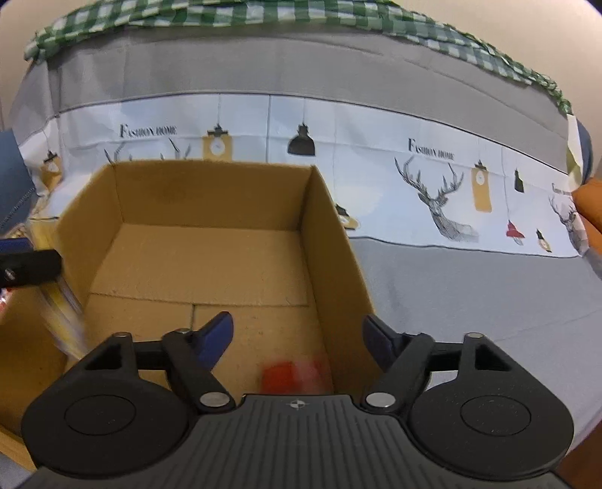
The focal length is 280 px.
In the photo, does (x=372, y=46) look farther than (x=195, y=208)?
Yes

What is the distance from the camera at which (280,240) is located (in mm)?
378

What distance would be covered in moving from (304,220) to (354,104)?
1.041 feet

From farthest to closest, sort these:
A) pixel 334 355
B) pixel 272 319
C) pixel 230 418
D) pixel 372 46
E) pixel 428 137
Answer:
pixel 428 137 → pixel 372 46 → pixel 272 319 → pixel 334 355 → pixel 230 418

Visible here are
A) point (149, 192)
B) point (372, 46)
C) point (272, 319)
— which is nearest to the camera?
point (272, 319)

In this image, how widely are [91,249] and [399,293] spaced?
0.41 m

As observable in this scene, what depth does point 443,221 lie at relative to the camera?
53.1 cm

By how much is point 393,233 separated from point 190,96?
1.537 feet

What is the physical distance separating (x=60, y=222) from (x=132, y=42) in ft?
1.48

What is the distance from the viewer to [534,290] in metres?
0.42

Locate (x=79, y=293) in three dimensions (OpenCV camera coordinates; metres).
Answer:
(-0.240, 0.045, 0.236)

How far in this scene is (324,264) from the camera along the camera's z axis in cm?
28.6

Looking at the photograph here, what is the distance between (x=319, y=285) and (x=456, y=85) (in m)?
0.60

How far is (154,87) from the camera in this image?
43.8 cm

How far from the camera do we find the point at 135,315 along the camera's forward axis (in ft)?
0.85

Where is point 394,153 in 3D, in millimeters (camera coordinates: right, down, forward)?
(204, -211, 546)

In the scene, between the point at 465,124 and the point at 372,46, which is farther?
the point at 465,124

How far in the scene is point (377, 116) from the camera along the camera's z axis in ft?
1.72

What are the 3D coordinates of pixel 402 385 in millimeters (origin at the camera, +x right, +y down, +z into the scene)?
(26, 34, 63)

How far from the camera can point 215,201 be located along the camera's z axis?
34.7 cm

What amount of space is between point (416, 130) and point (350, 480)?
0.64m

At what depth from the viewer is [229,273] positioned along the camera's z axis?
32.6 cm

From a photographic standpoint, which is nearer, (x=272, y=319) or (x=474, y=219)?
(x=272, y=319)
